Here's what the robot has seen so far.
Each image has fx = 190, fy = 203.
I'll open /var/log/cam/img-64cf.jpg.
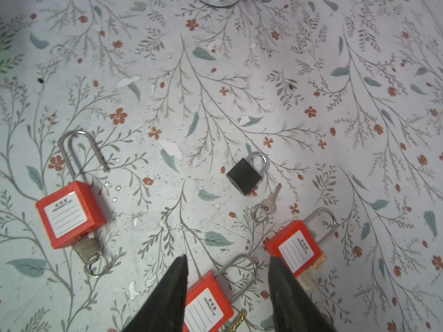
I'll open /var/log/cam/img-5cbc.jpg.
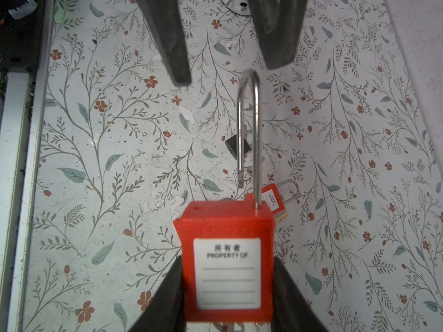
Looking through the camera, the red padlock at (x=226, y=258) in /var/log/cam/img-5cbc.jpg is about 7 centimetres away.
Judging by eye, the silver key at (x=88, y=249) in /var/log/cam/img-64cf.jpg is 18 centimetres from the camera.
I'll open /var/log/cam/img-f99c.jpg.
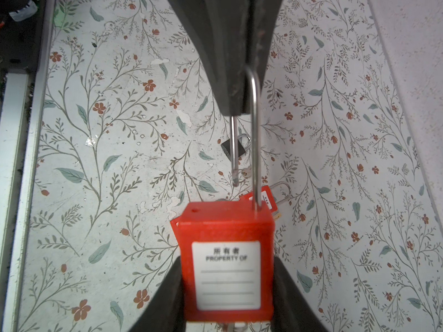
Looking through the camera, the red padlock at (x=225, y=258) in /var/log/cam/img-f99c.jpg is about 7 centimetres away.
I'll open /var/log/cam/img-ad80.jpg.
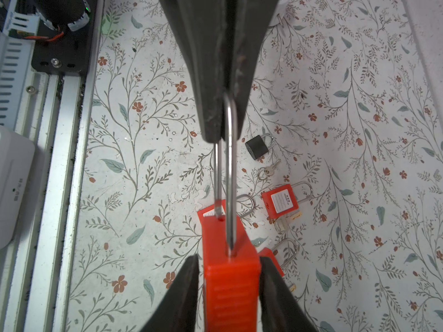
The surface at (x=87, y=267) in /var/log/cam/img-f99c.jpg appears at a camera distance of 23 centimetres.
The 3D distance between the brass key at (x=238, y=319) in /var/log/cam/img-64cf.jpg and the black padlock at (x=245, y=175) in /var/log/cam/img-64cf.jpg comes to 14 centimetres.
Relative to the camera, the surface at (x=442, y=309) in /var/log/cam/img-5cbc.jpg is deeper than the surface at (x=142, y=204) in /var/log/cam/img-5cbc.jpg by 6 centimetres.
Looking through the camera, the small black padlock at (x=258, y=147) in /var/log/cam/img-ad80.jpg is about 31 centimetres away.
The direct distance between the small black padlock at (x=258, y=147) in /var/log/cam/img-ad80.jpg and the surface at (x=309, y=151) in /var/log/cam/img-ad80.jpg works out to 10 centimetres.
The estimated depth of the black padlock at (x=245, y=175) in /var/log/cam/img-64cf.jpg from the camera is 21 centimetres.
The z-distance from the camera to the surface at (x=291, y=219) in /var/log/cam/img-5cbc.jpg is 29 centimetres.
